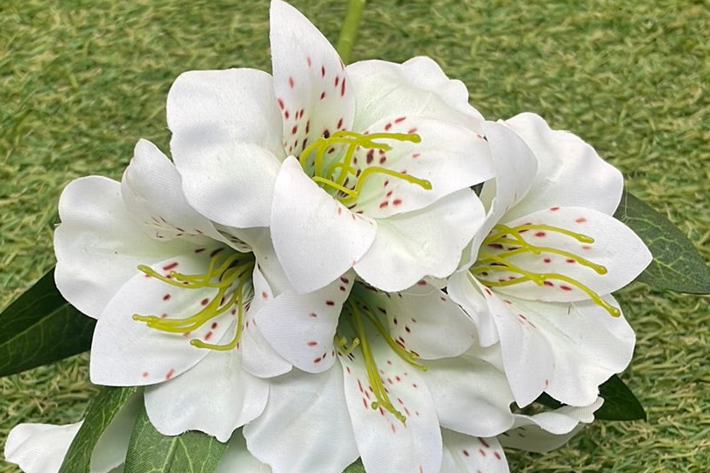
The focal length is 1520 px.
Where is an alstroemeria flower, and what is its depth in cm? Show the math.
Pixel: (333, 158)
Opposite edges: (167, 102), (480, 209)
Size in pixels = √((480 − 167)² + (209 − 102)²) = 331 px
True size ≈ 8.2 cm
Depth = focal length × true size / size in pixels = 1520 × 8.2 / 331 = 37.7 cm
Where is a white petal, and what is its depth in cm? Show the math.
Pixel: (564, 256)
Opposite edges: (479, 264), (647, 250)
Size in pixels = √((647 − 479)² + (264 − 250)²) = 169 px
True size ≈ 4.5 cm
Depth = focal length × true size / size in pixels = 1520 × 4.5 / 169 = 40.5 cm
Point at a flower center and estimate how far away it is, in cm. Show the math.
Pixel: (518, 245)
Opposite edges: (480, 247), (604, 274)
Size in pixels = √((604 − 480)² + (274 − 247)²) = 127 px
True size ≈ 3.4 cm
Depth = focal length × true size / size in pixels = 1520 × 3.4 / 127 = 40.7 cm
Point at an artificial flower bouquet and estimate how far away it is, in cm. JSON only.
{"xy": [325, 329], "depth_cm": 38.1}
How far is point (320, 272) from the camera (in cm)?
36.2
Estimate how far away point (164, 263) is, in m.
0.400
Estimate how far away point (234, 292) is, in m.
0.403
